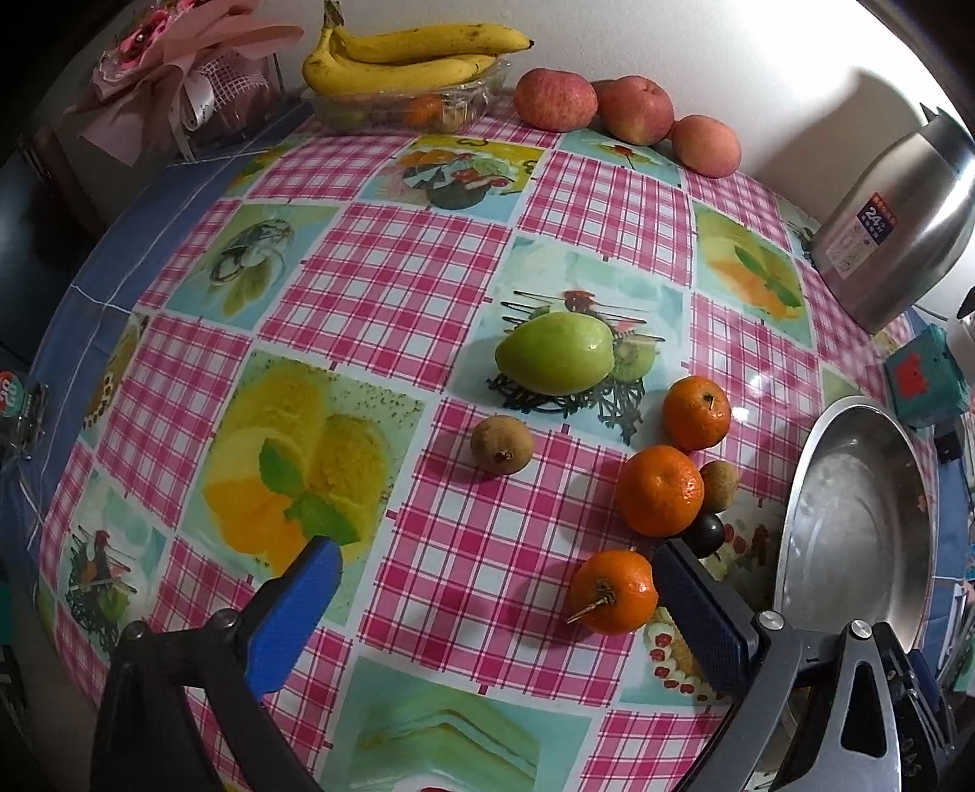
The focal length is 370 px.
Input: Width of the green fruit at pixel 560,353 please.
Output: 37 millimetres.
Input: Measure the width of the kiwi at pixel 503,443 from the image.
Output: 26 millimetres.
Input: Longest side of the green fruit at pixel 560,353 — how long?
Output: 53 millimetres.
